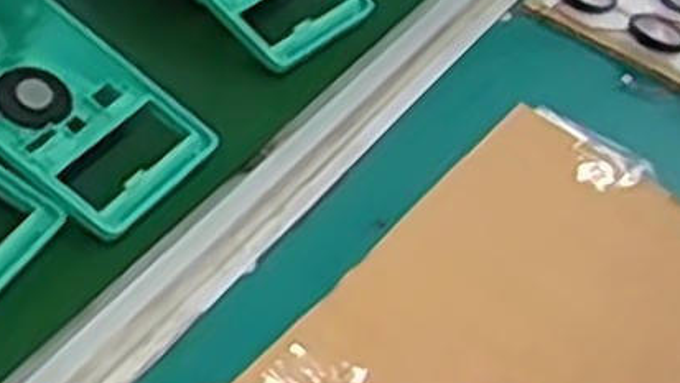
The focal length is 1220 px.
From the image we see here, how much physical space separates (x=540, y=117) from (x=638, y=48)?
0.333ft

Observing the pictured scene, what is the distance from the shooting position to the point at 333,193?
599mm

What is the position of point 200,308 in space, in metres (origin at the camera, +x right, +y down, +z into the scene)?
(-0.060, 0.051, 0.545)

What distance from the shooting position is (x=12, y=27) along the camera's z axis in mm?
648

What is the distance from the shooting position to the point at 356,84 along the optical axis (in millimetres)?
668

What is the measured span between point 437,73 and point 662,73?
0.443ft

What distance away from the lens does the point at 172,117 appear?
61.2 cm

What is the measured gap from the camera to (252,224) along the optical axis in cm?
59.0

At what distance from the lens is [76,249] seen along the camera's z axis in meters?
0.567

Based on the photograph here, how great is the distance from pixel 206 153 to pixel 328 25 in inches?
5.11

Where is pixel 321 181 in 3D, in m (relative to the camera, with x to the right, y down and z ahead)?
(-0.008, -0.005, 0.606)

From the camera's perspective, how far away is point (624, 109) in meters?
0.690

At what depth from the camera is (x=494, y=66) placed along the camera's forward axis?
678 millimetres

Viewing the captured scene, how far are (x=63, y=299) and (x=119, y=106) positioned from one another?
0.105m

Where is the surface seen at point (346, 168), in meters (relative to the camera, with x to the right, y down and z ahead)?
(0.004, -0.011, 0.610)

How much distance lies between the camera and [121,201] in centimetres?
57.6

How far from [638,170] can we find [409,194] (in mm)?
119

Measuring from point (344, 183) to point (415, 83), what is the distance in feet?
0.289
